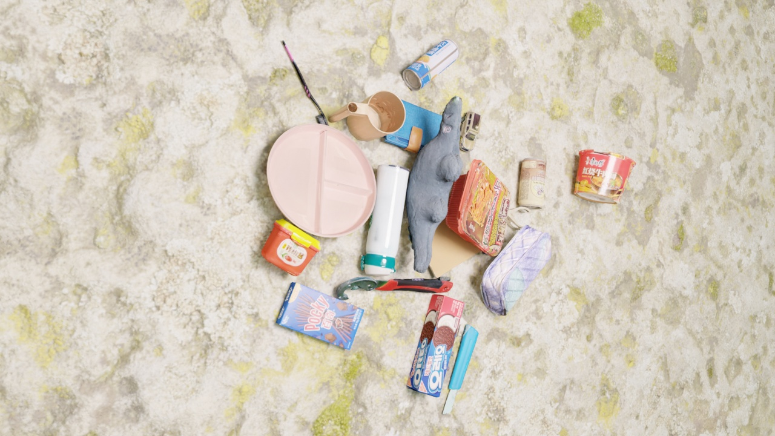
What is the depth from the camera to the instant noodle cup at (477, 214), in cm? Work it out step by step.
Edges: (483, 162), (469, 242)
True size across the view ~ 17.4 cm
Apparent size = sqrt((483 - 469)**2 + (242 - 162)**2) = 81 px
Focal length ~ 560 px
Depth = focal length * true size / apparent size = 560 * 17.4 / 81 = 120.3 cm
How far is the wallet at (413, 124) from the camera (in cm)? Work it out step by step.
Edges: (401, 101), (442, 116)
True size across the view ~ 9.3 cm
Apparent size = sqrt((442 - 401)**2 + (116 - 101)**2) = 44 px
Depth = focal length * true size / apparent size = 560 * 9.3 / 44 = 118.4 cm
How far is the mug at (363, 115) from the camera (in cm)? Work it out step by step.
Edges: (330, 122), (398, 97)
True size across the view ~ 14.2 cm
Apparent size = sqrt((398 - 330)**2 + (122 - 97)**2) = 72 px
Depth = focal length * true size / apparent size = 560 * 14.2 / 72 = 110.4 cm
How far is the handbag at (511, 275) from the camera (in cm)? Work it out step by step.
Edges: (547, 233), (488, 309)
True size across the view ~ 21.7 cm
Apparent size = sqrt((547 - 488)**2 + (309 - 233)**2) = 96 px
Depth = focal length * true size / apparent size = 560 * 21.7 / 96 = 126.6 cm
